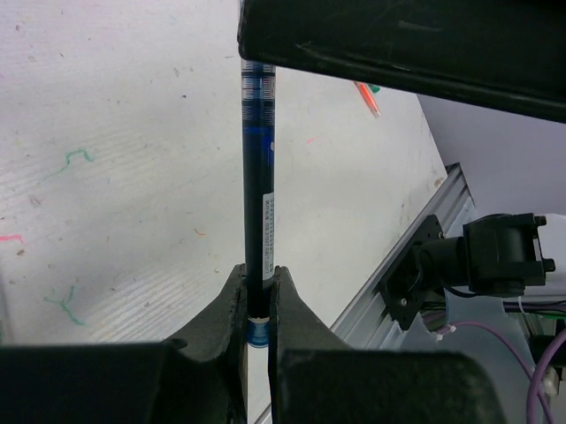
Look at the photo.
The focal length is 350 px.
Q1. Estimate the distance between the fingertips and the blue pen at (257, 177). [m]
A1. Close to 0.058 metres.

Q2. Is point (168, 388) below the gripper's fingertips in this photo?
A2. Yes.

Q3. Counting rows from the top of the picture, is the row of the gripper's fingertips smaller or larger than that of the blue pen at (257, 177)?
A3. The row number is larger for the gripper's fingertips.

